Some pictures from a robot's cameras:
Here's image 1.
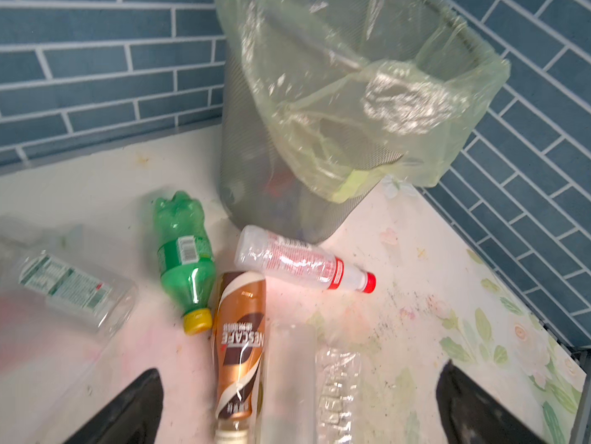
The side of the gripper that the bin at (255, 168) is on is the left.
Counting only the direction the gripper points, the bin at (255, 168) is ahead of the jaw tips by 0.262 m.
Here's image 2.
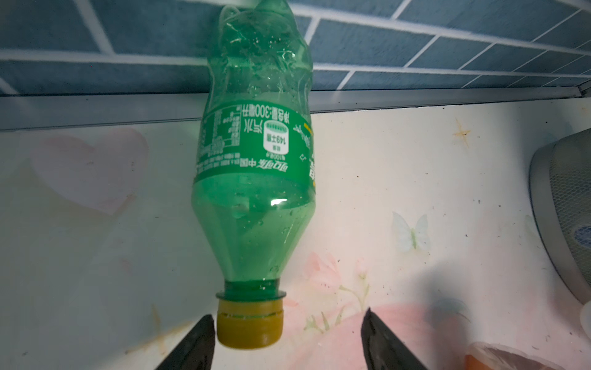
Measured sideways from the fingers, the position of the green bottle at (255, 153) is 0.012 m left.
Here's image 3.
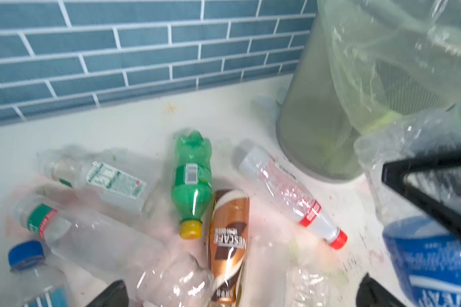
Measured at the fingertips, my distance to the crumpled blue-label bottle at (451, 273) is 0.134 m.
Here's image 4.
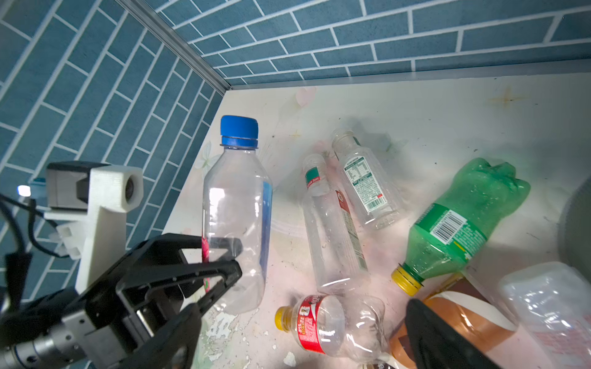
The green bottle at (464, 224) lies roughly 0.201 m from the fingertips.
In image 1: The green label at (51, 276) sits 0.293 m from the gripper's fingertips.
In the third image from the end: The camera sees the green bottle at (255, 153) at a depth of 0.082 m.
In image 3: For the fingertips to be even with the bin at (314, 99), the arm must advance 0.308 m.
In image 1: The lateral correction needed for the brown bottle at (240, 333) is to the left.
